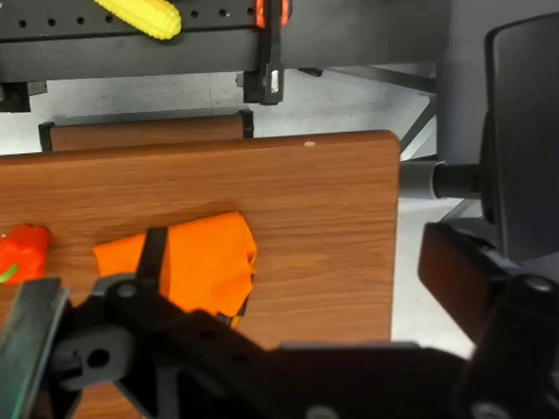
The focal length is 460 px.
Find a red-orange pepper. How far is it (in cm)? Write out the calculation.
Location: (19, 250)
Opposite edges: (15, 283), (23, 225)
Apparent size = √((23 − 15)² + (283 − 225)²) = 59 px
Actual size ≈ 5.5 cm
Depth = focal length × actual size ÷ apparent size = 460 × 5.5 ÷ 59 = 42.9 cm
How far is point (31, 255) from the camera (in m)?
0.408
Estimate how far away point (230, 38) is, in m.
0.424
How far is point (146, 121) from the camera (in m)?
1.089
